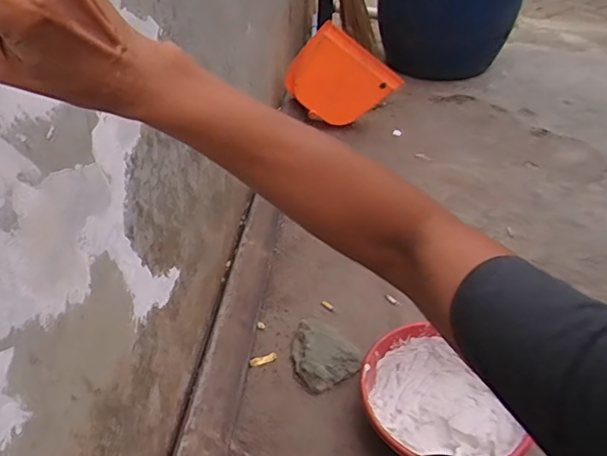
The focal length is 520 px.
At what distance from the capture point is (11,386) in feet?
1.275

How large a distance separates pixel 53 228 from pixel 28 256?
0.040 meters

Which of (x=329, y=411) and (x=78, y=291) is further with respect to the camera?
(x=329, y=411)

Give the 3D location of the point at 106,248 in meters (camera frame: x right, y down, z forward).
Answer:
(-0.203, 0.021, 0.523)

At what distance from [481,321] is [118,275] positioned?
395 millimetres

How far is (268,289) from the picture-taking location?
1.096 meters

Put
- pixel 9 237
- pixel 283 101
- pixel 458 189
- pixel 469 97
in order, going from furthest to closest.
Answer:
pixel 469 97 > pixel 283 101 > pixel 458 189 > pixel 9 237

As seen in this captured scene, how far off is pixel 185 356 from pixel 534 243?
2.875ft

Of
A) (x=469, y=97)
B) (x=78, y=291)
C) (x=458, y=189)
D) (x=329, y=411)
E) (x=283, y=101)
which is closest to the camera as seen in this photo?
(x=78, y=291)

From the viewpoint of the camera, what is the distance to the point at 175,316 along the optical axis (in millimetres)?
759

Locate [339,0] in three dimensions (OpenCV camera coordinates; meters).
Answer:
(0.129, -0.824, 1.898)

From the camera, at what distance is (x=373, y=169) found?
14.11 inches

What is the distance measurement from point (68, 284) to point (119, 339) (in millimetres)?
143

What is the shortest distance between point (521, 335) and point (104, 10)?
277mm

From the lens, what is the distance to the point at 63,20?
226mm

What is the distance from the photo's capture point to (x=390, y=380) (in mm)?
941

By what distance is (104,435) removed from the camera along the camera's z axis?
557 millimetres

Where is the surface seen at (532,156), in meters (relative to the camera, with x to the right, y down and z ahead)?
(0.664, -0.209, 1.563)

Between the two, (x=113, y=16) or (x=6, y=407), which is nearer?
(x=113, y=16)

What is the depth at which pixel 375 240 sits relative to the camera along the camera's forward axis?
14.29 inches

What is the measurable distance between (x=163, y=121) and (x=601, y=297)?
3.883 ft

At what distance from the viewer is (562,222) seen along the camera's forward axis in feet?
4.436

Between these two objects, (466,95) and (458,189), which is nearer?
(458,189)
